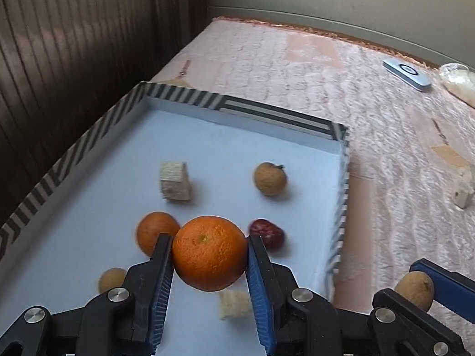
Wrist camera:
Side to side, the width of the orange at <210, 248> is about three centimetres.
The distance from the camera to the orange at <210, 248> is ten centimetres.
